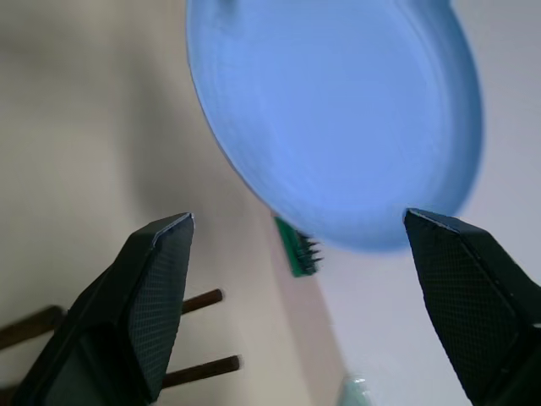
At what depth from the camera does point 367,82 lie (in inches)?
8.01

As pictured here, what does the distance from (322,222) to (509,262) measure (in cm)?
10.4

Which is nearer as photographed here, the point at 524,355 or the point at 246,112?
the point at 524,355

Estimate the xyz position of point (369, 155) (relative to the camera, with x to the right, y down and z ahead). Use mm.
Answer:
(60, -28, 194)

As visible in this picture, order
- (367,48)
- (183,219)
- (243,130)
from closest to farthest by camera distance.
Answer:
(183,219)
(243,130)
(367,48)

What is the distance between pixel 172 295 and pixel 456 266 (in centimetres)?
6.7

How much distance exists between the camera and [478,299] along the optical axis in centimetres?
6.8

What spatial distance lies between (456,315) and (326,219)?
0.099 meters

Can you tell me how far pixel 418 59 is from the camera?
0.223 meters

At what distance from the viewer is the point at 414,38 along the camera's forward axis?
225 millimetres

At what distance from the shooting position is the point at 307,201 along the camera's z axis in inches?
6.71

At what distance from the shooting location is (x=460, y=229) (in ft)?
0.251

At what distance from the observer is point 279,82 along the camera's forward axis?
178 mm

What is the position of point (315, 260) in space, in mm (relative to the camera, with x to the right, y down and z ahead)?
(97, 111, 660)

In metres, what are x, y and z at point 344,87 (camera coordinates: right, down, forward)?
(0.046, -0.068, 0.196)

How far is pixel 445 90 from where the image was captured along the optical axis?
0.217m

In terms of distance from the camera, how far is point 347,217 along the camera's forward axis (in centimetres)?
17.8

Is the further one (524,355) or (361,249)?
(361,249)

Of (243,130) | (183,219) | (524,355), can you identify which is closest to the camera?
(524,355)

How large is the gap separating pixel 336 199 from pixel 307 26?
0.101 metres

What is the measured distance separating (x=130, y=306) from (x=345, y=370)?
65.4cm

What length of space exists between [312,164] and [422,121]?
0.090m

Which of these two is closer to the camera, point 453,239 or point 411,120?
point 453,239
